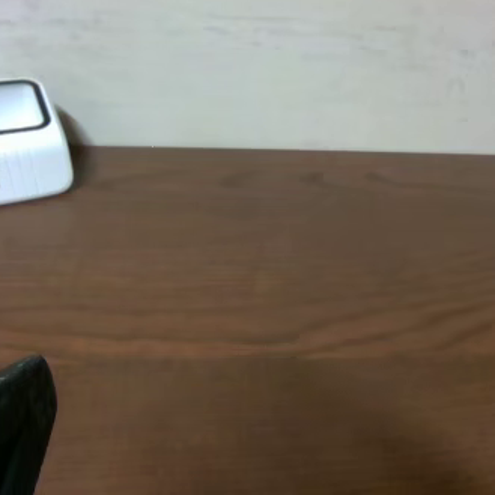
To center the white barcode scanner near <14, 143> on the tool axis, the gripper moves 25.9 centimetres to the left and 4.7 centimetres down.
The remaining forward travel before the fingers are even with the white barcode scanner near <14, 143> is 35.9 centimetres.
